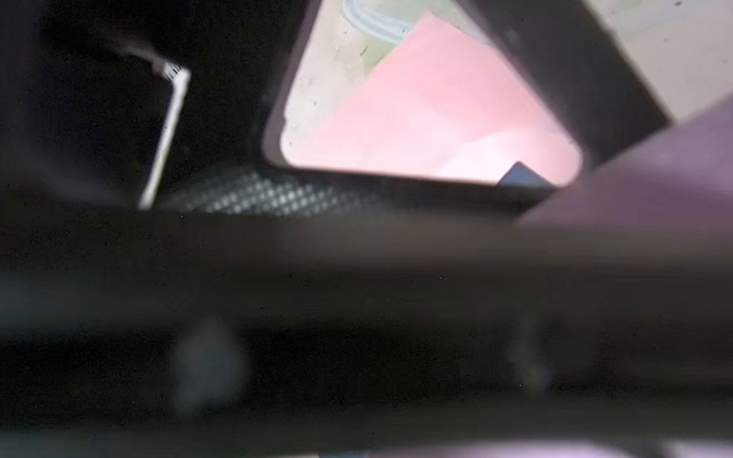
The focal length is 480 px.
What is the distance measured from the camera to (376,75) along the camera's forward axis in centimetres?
38.6

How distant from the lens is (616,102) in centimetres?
6.9

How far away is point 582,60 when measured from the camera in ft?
0.224

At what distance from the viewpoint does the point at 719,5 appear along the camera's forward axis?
0.279 metres
